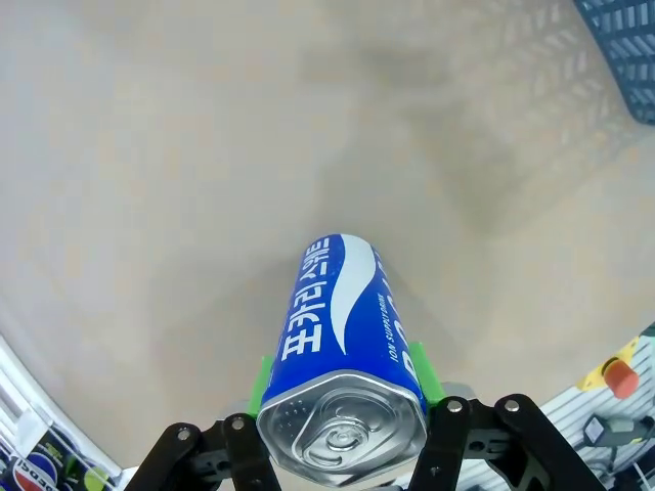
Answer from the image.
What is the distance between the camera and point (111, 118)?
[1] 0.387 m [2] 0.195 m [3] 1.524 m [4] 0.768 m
2
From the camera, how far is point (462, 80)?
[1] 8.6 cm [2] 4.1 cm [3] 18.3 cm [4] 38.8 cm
3
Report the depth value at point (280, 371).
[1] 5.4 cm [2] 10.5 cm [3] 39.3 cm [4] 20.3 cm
2
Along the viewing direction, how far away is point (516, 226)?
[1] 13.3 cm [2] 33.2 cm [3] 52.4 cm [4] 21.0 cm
4
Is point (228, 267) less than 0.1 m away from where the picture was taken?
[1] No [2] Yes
1
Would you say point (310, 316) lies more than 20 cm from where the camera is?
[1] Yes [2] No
2
